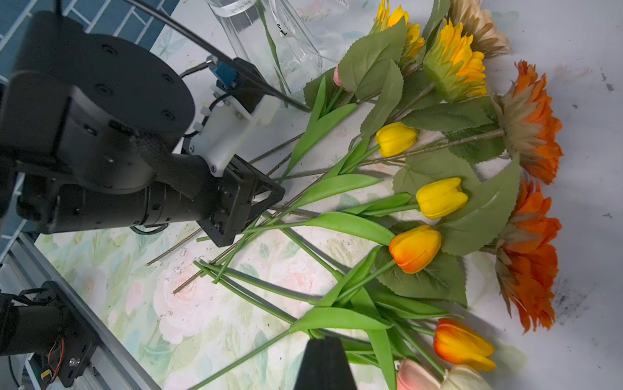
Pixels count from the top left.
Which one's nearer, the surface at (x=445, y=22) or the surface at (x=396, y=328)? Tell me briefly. The surface at (x=396, y=328), I think.
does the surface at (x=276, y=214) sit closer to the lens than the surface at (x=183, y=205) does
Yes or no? No
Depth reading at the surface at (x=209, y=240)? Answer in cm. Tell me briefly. 37.5 cm, roughly.
